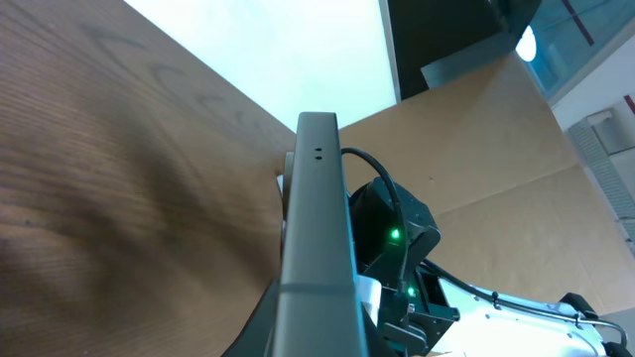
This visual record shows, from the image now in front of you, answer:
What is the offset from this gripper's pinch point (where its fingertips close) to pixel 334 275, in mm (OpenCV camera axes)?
(4, -12, -22)

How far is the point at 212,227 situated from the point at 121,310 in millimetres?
184

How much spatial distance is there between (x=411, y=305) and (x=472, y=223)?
0.823m

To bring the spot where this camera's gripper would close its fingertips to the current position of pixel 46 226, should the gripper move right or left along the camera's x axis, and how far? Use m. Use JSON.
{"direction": "left", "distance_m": 0.212}

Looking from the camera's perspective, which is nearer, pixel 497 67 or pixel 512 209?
pixel 512 209

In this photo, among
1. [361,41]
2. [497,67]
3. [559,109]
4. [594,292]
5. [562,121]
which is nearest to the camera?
[361,41]

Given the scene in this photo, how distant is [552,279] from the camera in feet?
2.980

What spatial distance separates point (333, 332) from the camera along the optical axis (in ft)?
0.205

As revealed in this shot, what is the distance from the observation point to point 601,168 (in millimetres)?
2813

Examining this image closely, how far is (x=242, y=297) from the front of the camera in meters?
0.463

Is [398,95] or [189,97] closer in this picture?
[189,97]

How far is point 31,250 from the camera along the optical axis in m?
0.233

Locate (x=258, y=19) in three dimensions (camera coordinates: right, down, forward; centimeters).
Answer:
(-11.2, -29.0, 58.3)

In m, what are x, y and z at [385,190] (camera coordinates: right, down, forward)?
(0.052, 0.010, 0.259)

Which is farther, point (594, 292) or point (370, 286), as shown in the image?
point (594, 292)

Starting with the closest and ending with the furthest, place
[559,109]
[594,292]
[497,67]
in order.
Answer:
1. [594,292]
2. [497,67]
3. [559,109]

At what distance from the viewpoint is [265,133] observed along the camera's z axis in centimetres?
82.2

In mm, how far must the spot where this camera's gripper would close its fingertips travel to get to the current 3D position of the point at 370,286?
76

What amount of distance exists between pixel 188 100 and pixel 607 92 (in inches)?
107.27

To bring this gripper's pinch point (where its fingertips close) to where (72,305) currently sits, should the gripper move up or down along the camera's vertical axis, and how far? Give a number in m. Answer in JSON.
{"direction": "down", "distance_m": 0.064}

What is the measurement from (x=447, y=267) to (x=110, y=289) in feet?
3.066

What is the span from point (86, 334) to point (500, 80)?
1.177 metres

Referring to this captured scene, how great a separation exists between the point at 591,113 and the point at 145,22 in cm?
322.4

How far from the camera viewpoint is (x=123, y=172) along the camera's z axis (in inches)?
13.44

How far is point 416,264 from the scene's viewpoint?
0.858 ft

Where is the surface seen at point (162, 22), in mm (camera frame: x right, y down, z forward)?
(-253, -251, 512)

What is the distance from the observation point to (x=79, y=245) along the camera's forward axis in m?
0.268
